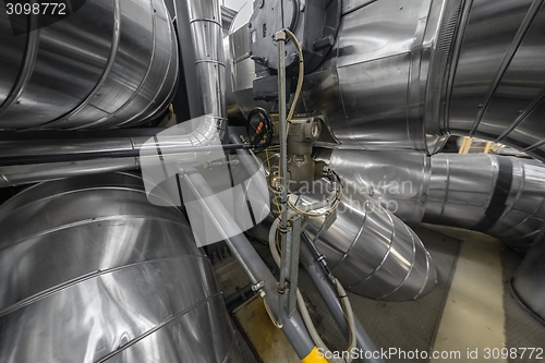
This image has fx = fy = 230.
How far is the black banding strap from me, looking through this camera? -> 223 cm
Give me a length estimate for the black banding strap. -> 75 cm
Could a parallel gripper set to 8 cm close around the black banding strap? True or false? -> false
